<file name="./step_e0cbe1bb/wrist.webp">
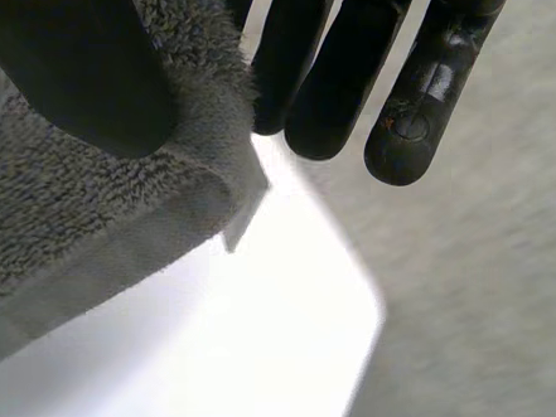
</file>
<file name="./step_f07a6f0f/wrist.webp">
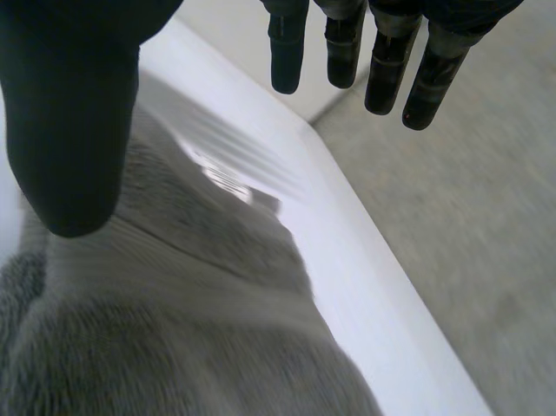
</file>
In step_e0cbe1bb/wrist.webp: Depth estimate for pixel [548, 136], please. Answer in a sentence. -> Pixel [548, 136] sits 60.6 centimetres from the camera.
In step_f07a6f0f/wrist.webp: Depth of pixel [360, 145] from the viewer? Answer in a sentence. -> The z-distance from the camera to pixel [360, 145] is 79.8 centimetres.
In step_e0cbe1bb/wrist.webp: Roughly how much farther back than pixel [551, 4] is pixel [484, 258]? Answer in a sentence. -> Pixel [484, 258] is farther from the camera than pixel [551, 4] by 13.3 centimetres.
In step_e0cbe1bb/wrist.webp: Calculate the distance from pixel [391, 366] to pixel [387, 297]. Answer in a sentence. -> Measured in 3D, the distance from pixel [391, 366] to pixel [387, 297] is 11.9 centimetres.
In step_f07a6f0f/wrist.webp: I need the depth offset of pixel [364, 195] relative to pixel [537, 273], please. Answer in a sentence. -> The camera's distance to pixel [364, 195] is greater than its distance to pixel [537, 273] by 23.9 centimetres.
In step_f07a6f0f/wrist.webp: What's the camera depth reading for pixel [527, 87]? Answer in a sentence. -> The camera's distance to pixel [527, 87] comes out to 59.9 centimetres.
